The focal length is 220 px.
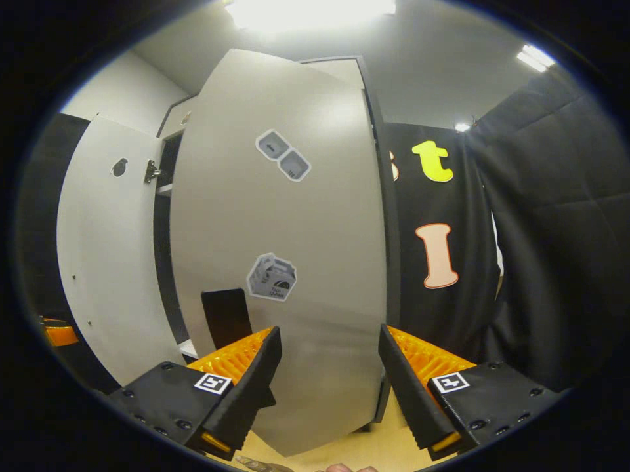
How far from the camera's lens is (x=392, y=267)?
0.265 m

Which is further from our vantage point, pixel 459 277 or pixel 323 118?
pixel 459 277

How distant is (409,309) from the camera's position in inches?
29.88

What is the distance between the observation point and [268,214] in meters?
0.275

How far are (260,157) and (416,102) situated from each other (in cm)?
127.8

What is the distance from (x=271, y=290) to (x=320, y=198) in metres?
0.155

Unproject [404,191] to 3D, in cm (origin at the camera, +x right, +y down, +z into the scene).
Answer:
(39.4, -23.0, 84.6)

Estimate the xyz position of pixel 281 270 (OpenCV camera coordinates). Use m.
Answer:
(-0.044, 0.052, 0.271)

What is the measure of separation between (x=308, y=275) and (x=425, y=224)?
74.2 cm

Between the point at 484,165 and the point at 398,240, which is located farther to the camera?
the point at 484,165

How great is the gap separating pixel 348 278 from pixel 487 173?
3.210ft

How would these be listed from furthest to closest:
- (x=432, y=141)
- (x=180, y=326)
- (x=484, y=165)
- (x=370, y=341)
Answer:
1. (x=432, y=141)
2. (x=484, y=165)
3. (x=180, y=326)
4. (x=370, y=341)

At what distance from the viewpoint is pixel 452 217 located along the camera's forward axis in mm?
813

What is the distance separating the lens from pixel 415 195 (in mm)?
842

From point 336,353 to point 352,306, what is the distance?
0.307 feet

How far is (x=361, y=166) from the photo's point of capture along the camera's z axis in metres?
0.269

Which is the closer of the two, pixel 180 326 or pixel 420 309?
pixel 180 326

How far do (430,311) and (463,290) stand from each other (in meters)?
0.202

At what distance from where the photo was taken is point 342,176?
0.271 metres

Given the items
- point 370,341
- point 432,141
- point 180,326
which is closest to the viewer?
point 370,341

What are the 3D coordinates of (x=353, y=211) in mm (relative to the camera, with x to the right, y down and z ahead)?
(50, -37, 268)

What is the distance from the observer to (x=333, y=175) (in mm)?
272

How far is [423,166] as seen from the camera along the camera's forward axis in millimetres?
869
